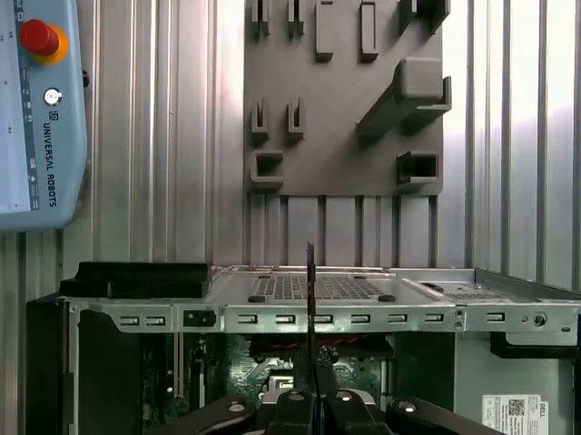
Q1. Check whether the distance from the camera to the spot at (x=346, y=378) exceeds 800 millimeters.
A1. Nope

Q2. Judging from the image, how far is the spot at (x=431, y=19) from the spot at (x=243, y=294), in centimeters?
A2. I'd say 34.0 centimeters.

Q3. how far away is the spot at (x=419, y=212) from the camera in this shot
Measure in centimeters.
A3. 38.3 centimeters or so.

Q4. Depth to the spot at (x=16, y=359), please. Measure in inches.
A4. Depth: 14.9 inches.

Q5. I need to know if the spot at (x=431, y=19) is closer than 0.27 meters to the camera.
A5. Nope

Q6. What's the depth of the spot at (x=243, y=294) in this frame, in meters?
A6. Roughly 0.241 meters.

